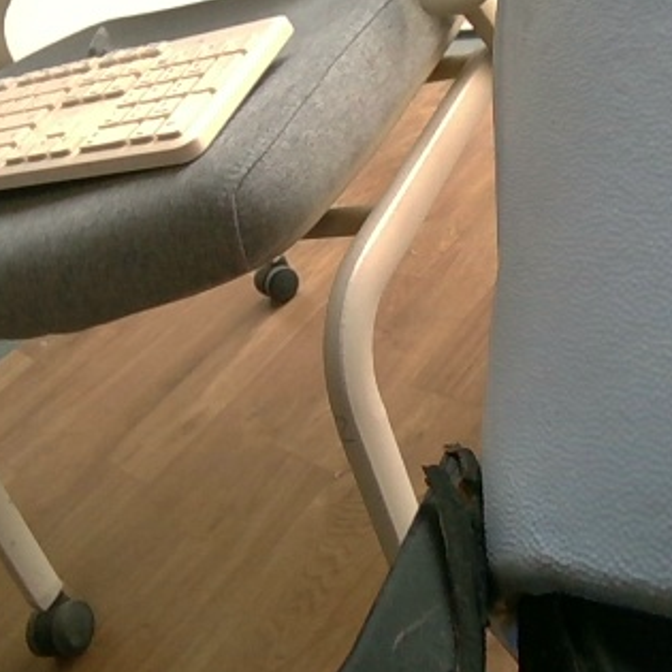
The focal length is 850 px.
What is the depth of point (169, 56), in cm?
56.1
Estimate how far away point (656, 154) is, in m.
0.07
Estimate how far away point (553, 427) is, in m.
0.08
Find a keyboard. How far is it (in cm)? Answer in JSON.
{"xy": [65, 109], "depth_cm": 54.2}
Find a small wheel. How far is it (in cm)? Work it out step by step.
Location: (60, 632)
Edge pixels: (26, 627), (94, 627)
Apparent span = 94 − 26 = 68 px
Physical span ≈ 6.5 cm
Distance from the camera = focal length × physical span ÷ apparent span = 850 × 6.5 ÷ 68 = 81.2 cm
